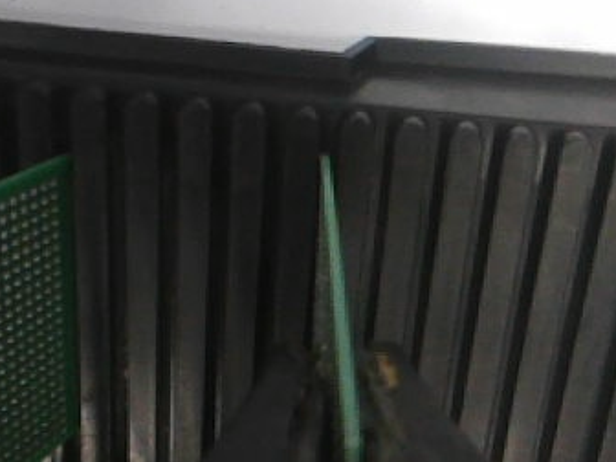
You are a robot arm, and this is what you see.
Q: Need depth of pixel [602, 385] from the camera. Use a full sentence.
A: In camera coordinates, pixel [602, 385] has a depth of 17.4 cm.
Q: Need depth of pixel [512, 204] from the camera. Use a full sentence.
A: In camera coordinates, pixel [512, 204] has a depth of 15.7 cm.
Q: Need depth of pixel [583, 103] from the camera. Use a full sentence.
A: In camera coordinates, pixel [583, 103] has a depth of 16.5 cm.
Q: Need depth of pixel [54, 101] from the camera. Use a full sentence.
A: In camera coordinates, pixel [54, 101] has a depth of 15.8 cm.
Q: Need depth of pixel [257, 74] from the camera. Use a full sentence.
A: In camera coordinates, pixel [257, 74] has a depth of 16.6 cm.
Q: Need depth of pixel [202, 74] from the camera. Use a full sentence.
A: In camera coordinates, pixel [202, 74] has a depth of 16.3 cm.
